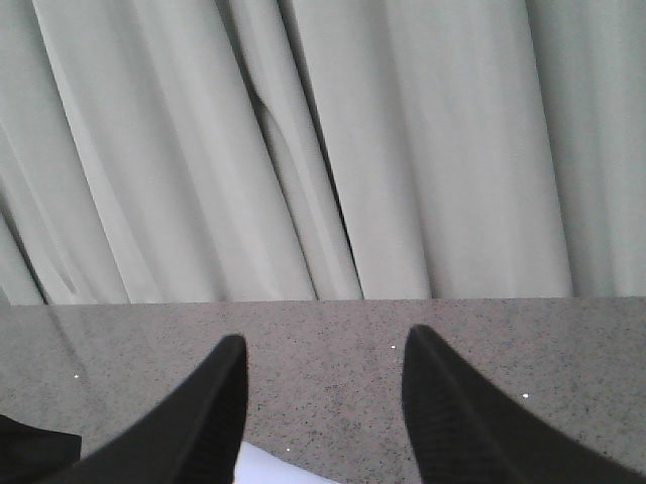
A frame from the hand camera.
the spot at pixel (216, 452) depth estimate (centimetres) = 8.4
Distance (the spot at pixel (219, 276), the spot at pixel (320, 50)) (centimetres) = 40.3
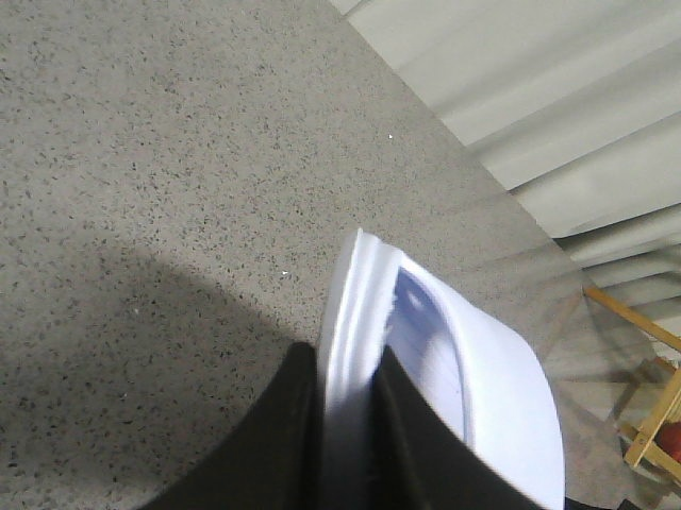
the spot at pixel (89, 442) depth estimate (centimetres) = 22.5
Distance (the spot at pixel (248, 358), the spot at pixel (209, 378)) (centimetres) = 3.0
